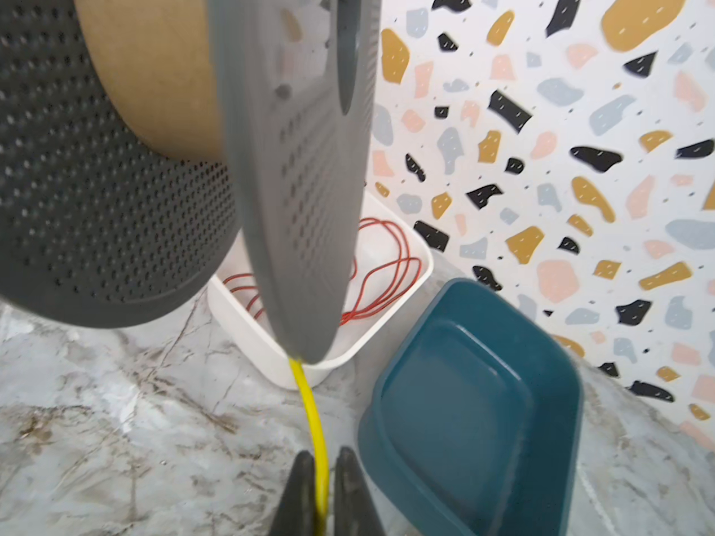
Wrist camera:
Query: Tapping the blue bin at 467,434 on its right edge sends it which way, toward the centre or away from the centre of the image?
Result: toward the centre
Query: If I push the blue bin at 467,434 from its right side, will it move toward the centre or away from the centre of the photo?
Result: toward the centre
